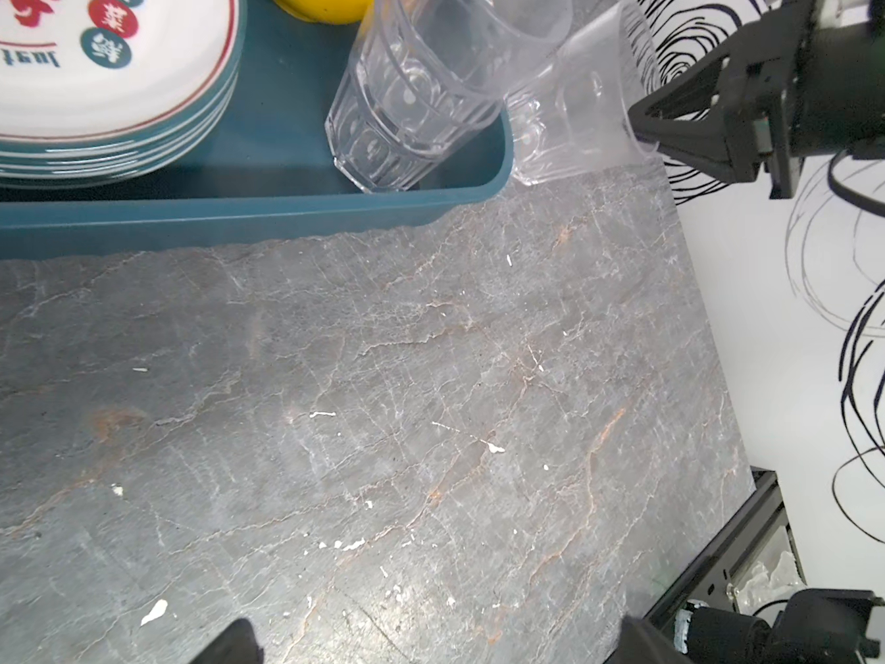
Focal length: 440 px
To line up with the dark teal plastic bin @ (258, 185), the gripper must shift left.
The distance from the camera to the dark teal plastic bin is 25.5 cm.
Seen from the hand camera, aiming at the dark teal plastic bin calls for a shift up.
